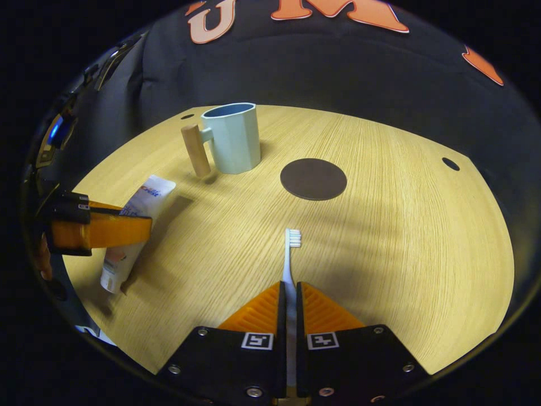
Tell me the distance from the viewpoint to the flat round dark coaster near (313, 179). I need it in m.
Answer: Approximately 0.233 meters.
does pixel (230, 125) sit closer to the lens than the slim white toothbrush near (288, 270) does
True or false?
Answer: False.
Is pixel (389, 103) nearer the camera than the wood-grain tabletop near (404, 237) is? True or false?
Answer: False.
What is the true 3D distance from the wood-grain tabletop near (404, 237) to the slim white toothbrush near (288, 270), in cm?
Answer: Approximately 13.3 centimeters.
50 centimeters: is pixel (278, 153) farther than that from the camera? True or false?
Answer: False.
